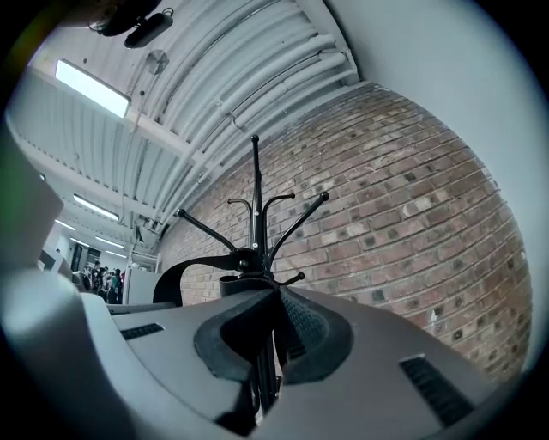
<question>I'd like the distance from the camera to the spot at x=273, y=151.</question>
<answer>The camera is 91.3 cm from the spot at x=273, y=151.</answer>
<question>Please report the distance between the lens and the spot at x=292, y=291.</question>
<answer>It's 9.7 cm away.</answer>
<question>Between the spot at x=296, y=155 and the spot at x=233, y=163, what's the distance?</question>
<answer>81.2 cm</answer>
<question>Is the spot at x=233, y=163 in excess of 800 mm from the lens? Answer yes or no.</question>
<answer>yes</answer>
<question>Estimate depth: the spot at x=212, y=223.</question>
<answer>Depth: 108.8 cm.</answer>
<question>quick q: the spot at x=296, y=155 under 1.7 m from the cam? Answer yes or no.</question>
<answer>yes</answer>
